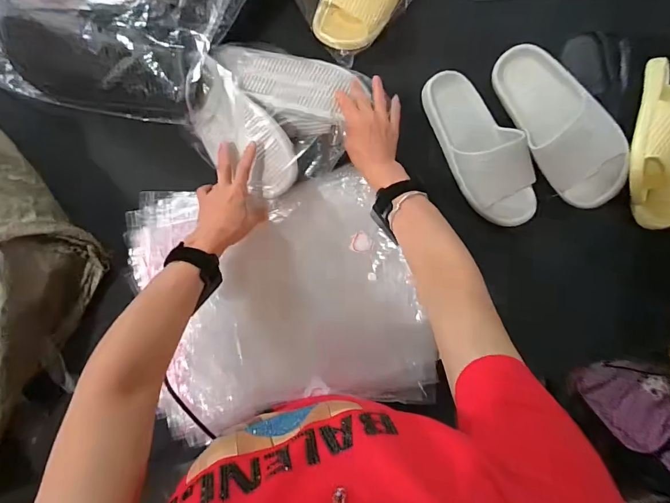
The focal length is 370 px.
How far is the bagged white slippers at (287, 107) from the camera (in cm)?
54.3
